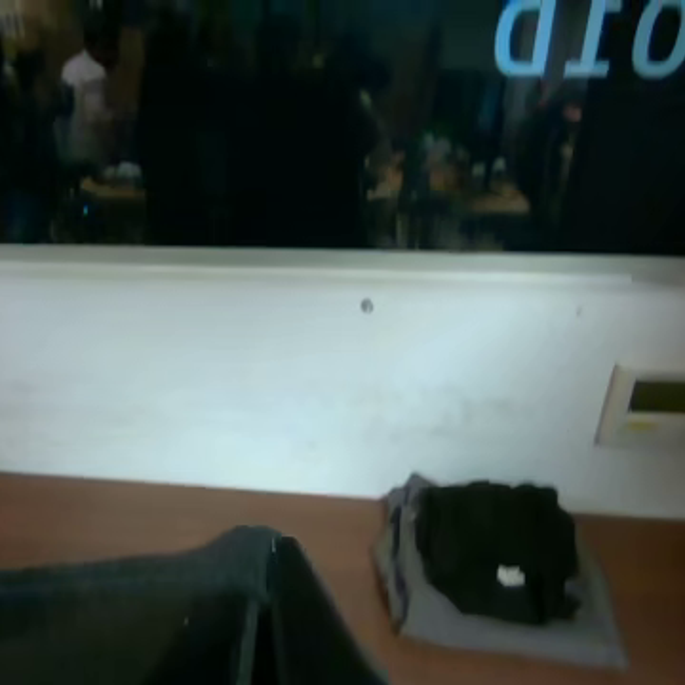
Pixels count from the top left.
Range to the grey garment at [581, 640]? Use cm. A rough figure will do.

71 cm

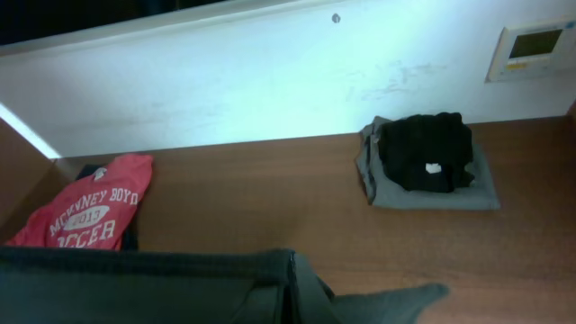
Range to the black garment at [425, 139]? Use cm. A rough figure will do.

68 cm

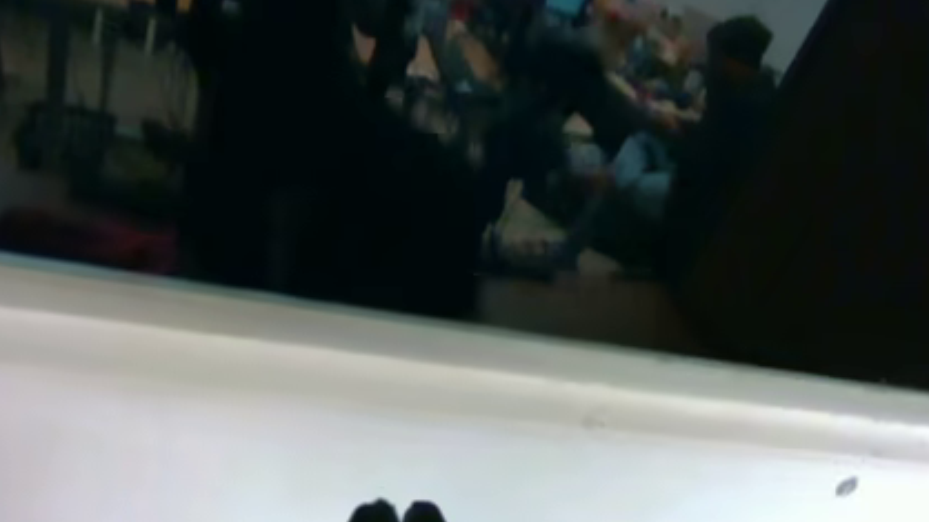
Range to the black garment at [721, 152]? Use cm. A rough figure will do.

42 cm

